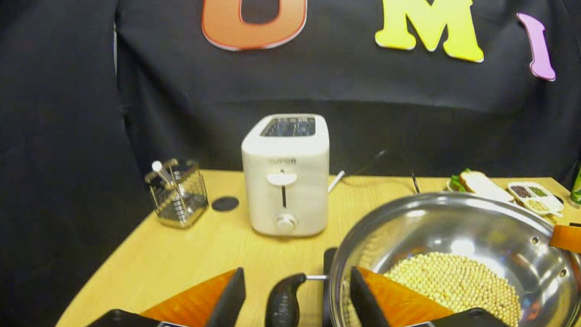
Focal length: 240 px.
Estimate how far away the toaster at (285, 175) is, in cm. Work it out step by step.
Real size ≈ 11.0 cm
Endpoints: (244, 175), (328, 175)
Size in the image = 328 − 244 = 84 px
Distance = focal length × real size / size in the image = 240 × 11.0 / 84 = 31.4 cm
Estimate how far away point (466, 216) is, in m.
0.231
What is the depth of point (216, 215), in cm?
39.3
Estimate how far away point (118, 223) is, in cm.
48.9
